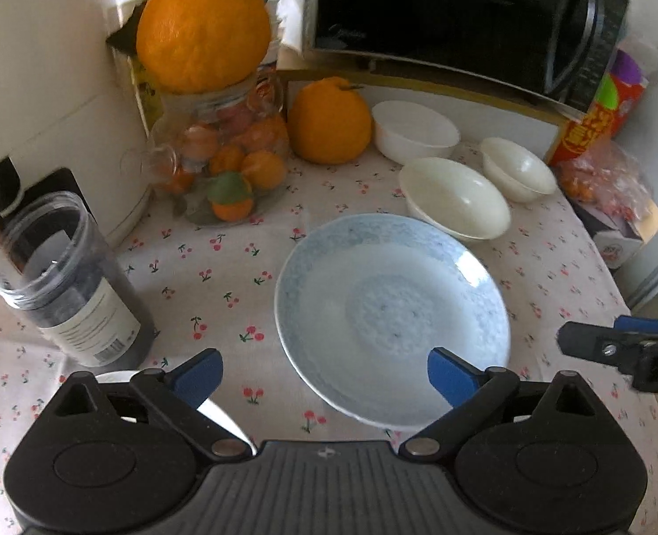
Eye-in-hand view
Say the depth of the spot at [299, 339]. 230mm
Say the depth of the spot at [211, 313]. 239mm
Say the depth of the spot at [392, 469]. 53mm
